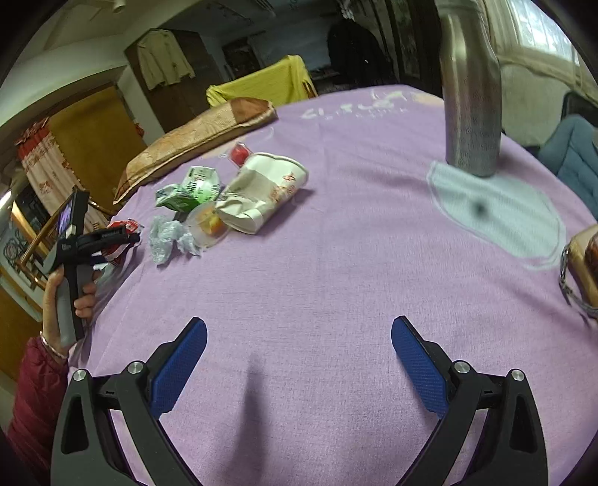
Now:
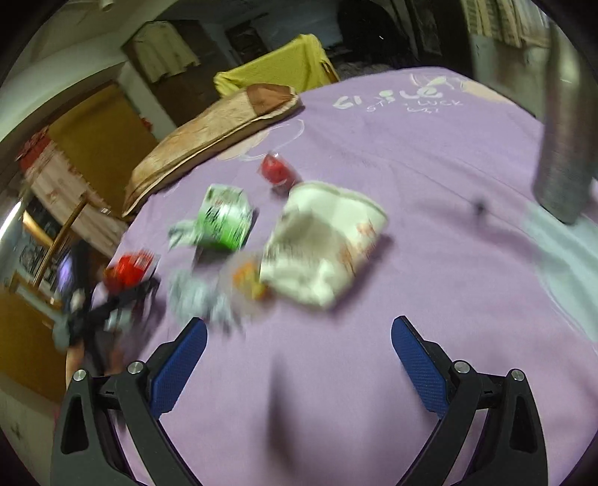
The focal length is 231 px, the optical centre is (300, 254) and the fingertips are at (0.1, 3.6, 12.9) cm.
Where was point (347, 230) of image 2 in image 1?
[277, 179]
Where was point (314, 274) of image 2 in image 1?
[250, 204]
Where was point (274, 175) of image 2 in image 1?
[239, 159]
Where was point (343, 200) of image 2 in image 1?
[276, 161]
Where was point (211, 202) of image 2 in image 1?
[191, 178]
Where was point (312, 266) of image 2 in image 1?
[250, 200]
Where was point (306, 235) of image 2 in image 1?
[249, 184]
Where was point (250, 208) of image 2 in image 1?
[220, 183]
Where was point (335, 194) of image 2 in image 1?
[271, 158]
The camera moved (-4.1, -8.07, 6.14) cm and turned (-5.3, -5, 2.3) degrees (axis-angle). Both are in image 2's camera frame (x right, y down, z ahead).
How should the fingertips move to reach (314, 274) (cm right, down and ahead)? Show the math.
Same point in image 1: (250, 204)
Lens distortion: small
With the camera's turn undone = (250, 204) rotated by (5.3, 5, -2.3) degrees = (267, 184)
Disparity in y = 184 - 274 = -90 px
Pixels from centre = 184 - 254 = -70 px
Depth = (focal length · move down - pixels from centre · move ahead) / disparity = (231 · (-8.07) - (-70) · 6.14) / (-90) = (-1864.17 - (-429.8)) / (-90) = -1434.37 / (-90) = 15.9 cm
Right of the camera = (x - centre x) · depth / focal length = (314 - 300) · 15.9 / 231 = 1.0 cm
Down from the camera = (y - centre y) · depth / focal length = (274 - 254) · 15.9 / 231 = 1.4 cm
From the fingertips = (right, down, depth) - fingertips = (1.0, 1.4, 15.9) - (0.1, 3.6, 12.9) = (0.9, -2.2, 3.0) cm
Between the fingers? no
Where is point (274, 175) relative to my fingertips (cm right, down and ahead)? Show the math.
Same point in image 1: (239, 159)
Lens distortion: too large to triangulate
Depth ≈ 25.2 cm
Right of the camera ≈ -3.0 cm
Down from the camera ≈ -9.1 cm
From the fingertips = (right, down, depth) - fingertips = (-3.0, -9.1, 25.2) - (0.1, 3.6, 12.9) = (-3.1, -12.7, 12.3) cm
Between the fingers? no
